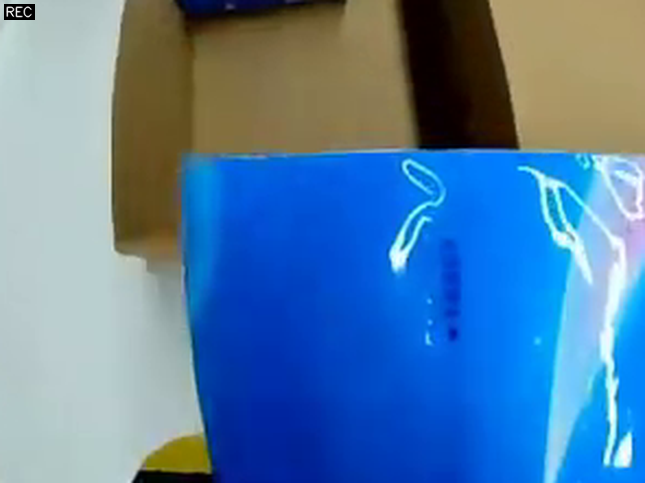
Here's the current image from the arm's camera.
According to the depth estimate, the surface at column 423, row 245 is 6.2 cm from the camera.
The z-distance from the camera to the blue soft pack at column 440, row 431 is 6.0 cm.
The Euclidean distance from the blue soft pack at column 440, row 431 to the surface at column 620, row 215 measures 4.2 cm.
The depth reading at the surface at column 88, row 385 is 25.2 cm.
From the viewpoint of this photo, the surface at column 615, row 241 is 5.8 cm away.
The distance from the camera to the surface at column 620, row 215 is 5.9 cm.
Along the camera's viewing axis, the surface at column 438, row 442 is 6.0 cm out.
